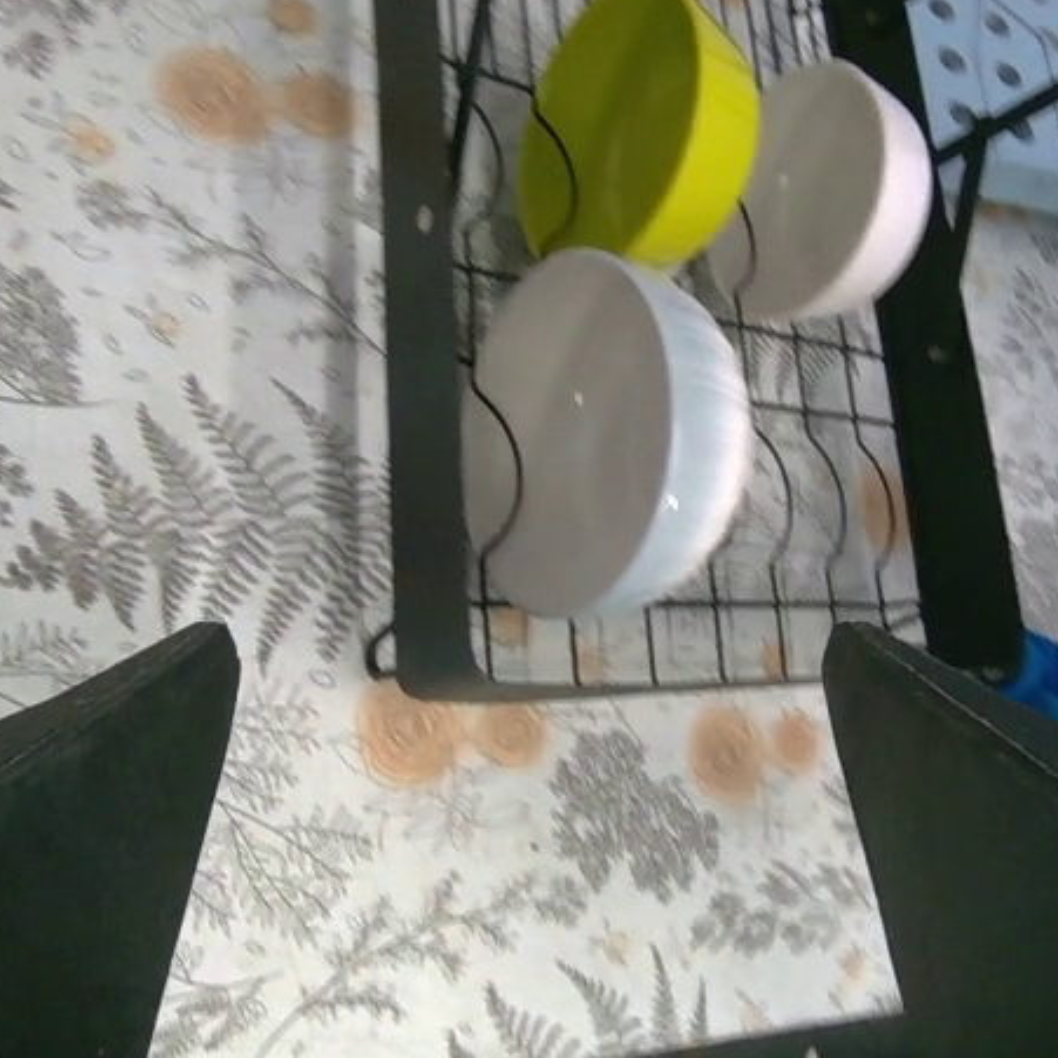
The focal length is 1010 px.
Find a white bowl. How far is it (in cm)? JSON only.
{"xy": [611, 383], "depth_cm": 34.2}
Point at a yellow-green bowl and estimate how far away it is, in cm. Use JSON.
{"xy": [646, 97], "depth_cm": 39.6}
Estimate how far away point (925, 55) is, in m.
0.625
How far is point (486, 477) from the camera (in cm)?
37.3
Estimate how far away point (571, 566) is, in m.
0.320
